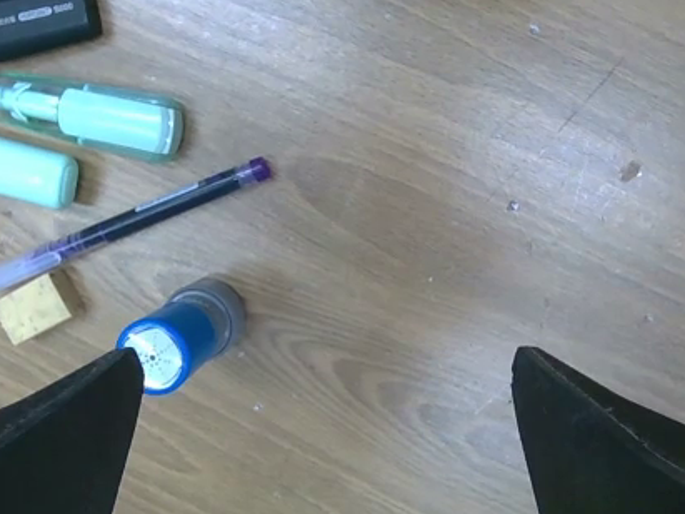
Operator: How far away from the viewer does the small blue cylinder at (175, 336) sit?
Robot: 22.4 cm.
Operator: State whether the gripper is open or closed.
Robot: The gripper is open.
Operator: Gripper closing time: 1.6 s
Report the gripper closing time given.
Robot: 1.6 s
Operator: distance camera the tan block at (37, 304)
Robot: 28.5 cm.
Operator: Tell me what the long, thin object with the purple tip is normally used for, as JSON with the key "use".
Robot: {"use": "writing"}
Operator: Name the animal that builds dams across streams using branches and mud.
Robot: The beaver builds dams across streams using branches and mud.
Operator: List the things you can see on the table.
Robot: A pen, a blue and grey cylinder, a tan block, two teal marker-like objects and a black object
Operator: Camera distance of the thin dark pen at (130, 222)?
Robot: 27.8 cm.
